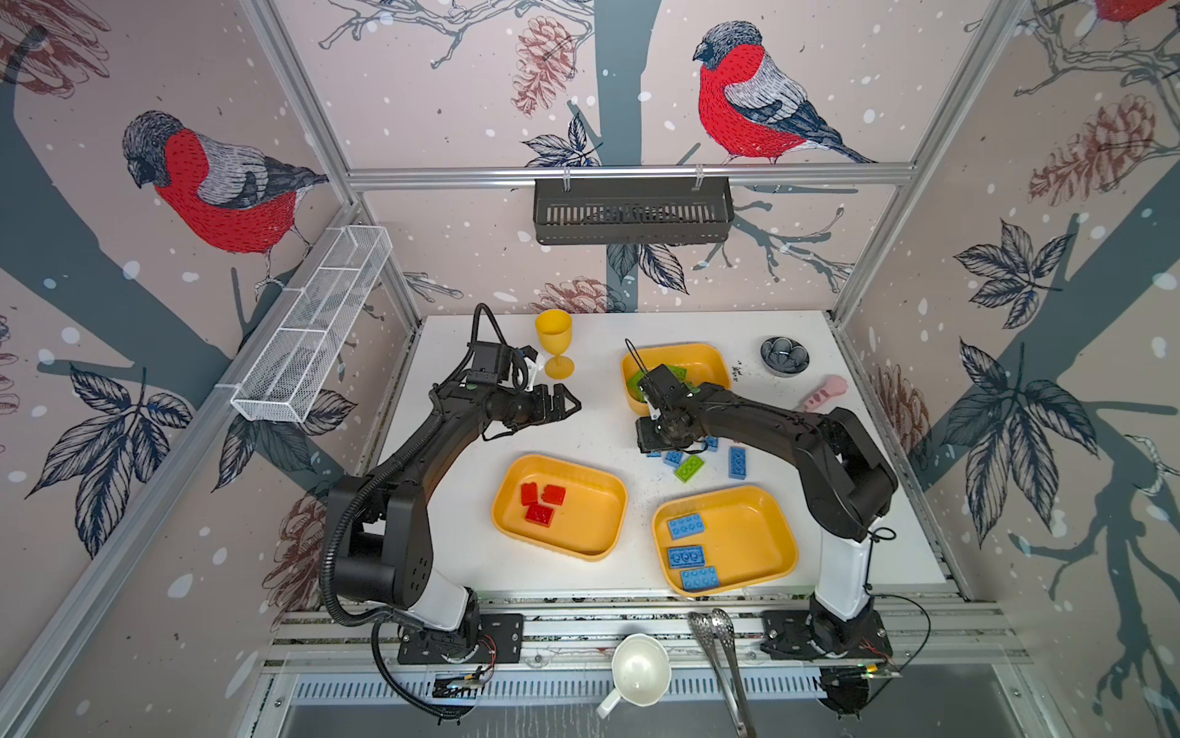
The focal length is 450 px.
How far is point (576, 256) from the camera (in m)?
1.160
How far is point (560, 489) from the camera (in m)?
0.908
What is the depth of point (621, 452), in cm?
98.1
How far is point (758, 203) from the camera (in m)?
1.048
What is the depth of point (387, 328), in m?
1.178
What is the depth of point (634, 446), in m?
0.990
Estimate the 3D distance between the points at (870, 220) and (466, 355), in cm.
98.8
